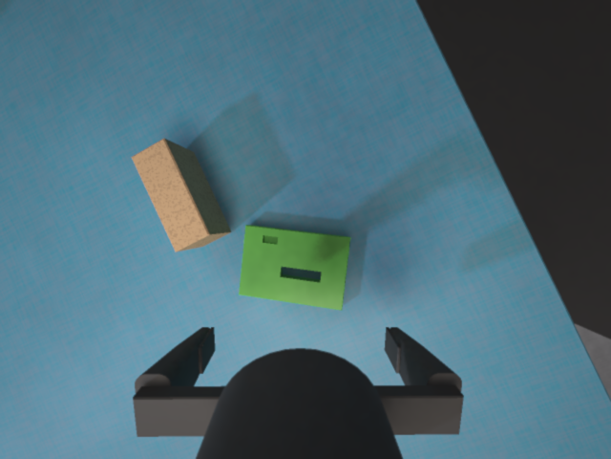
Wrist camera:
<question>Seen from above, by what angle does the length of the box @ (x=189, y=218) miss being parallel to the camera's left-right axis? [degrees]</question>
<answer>64</answer>
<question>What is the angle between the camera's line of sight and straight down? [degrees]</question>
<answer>7</answer>
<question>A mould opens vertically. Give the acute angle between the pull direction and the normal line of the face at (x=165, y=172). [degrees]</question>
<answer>0</answer>
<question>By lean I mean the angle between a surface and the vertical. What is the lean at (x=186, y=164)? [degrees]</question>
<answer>0</answer>
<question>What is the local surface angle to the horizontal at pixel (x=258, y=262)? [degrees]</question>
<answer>0</answer>
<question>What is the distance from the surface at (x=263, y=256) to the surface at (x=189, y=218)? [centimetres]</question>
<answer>5</answer>
